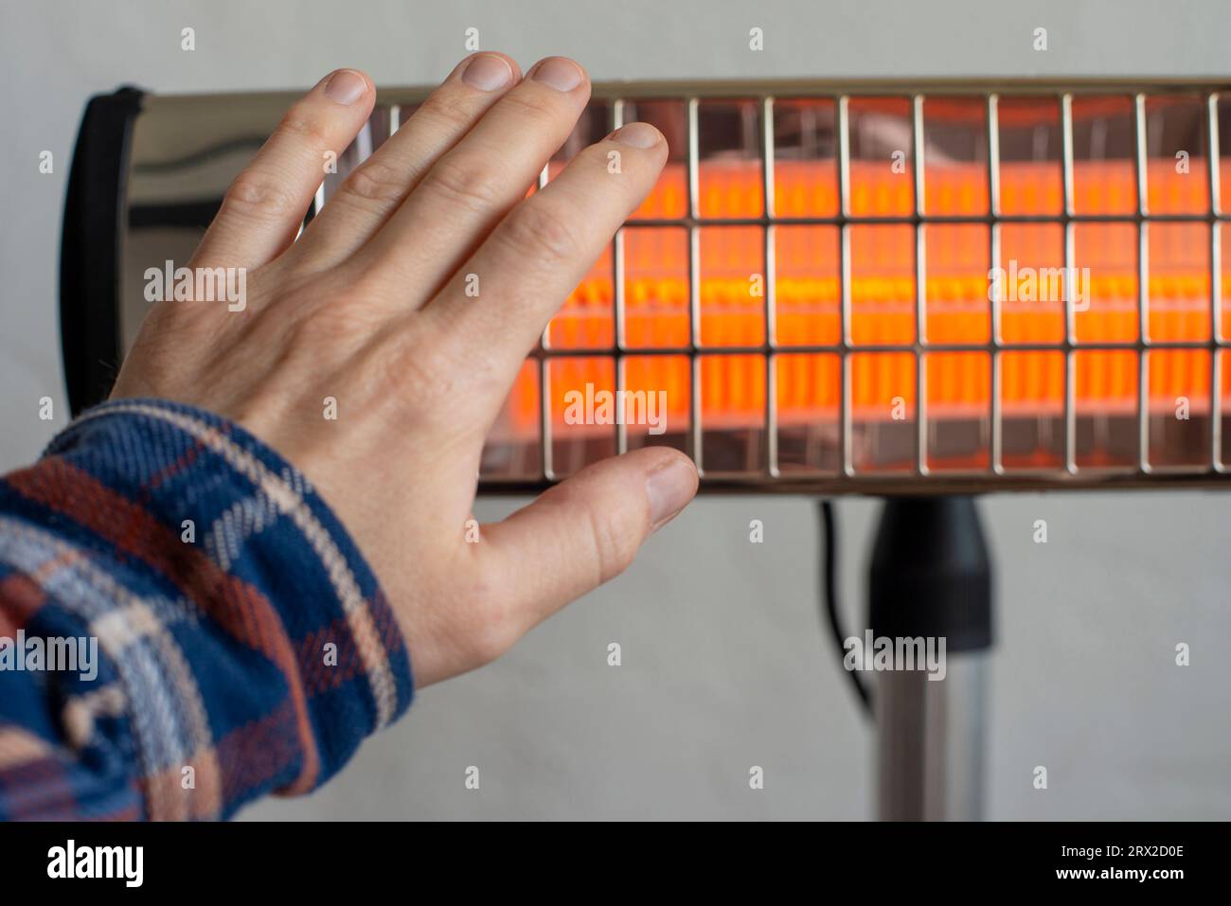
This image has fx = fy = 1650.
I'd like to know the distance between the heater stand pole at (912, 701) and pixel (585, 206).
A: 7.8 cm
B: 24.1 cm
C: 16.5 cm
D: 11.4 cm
B
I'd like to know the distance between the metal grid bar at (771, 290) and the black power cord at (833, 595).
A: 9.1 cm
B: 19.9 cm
B
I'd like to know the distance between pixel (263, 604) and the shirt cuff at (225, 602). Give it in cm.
0.9 cm.
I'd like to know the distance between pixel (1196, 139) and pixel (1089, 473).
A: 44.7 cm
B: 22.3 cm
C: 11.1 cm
C
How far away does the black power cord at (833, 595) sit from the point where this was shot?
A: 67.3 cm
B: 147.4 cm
A
